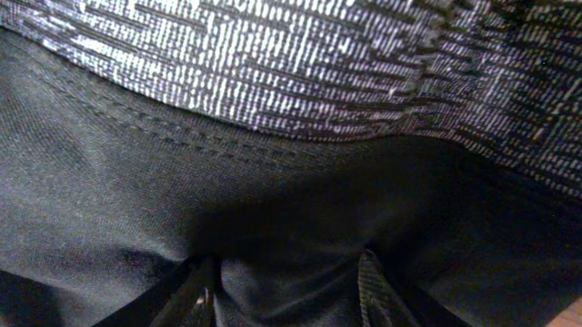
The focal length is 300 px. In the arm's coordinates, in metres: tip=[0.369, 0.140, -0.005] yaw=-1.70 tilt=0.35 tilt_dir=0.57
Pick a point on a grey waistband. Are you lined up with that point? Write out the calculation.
Grey waistband: pixel (301, 64)
Going straight down, the gripper lands at: (287, 270)
Offset right in the image ≈ 0.008 m
Offset up in the image ≈ 0.060 m
Image right, in the arm's axes = (cos(yaw), sin(yaw)) = (cos(-1.70), sin(-1.70)) = (-0.129, -0.992)
Image up, in the arm's axes = (-sin(yaw), cos(yaw)) = (0.992, -0.129)
Move = offset right · image right + offset up · image up = 0.008 · (-0.129, -0.992) + 0.060 · (0.992, -0.129) = (0.058, -0.016) m
Target = tip + move = (0.369, 0.140) + (0.058, -0.016) = (0.427, 0.124) m
Distance to move = √(0.058² + (-0.016)²) = 0.060 m
Lined up (within 0.02 m)? 0.060 ≥ 0.02, so no
